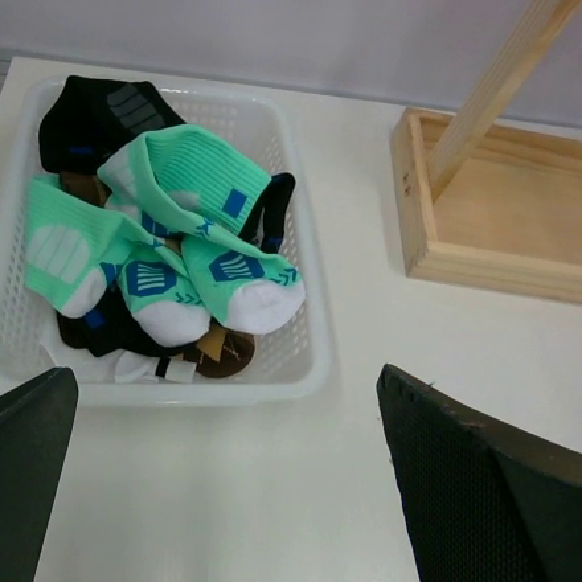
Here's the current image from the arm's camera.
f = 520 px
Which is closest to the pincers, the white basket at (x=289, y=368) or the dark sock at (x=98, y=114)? The white basket.
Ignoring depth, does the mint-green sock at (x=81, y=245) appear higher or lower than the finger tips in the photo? Higher.
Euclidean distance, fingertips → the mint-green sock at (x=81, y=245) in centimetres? About 30.7 centimetres.
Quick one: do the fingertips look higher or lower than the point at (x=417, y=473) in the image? Higher.
